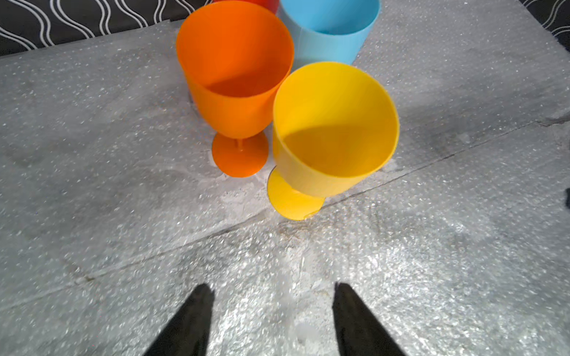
Taking depth into account, the point at (141, 334) and the point at (546, 297) are 46.6 cm apart.
Along the camera's viewing axis, the point at (411, 171) is 34.3 cm out.
The camera depth at the point at (464, 306) is 30.0 cm.
The 3D distance between the point at (462, 63) and the point at (174, 219) comes to 50.3 cm.
The distance between the lens and the point at (174, 219) is 28.6 cm.
Between the point at (141, 334) and the point at (462, 63), the one that lies farther from the camera is the point at (462, 63).
Seen from the camera, the point at (546, 297) lies at a depth of 31.4 cm.
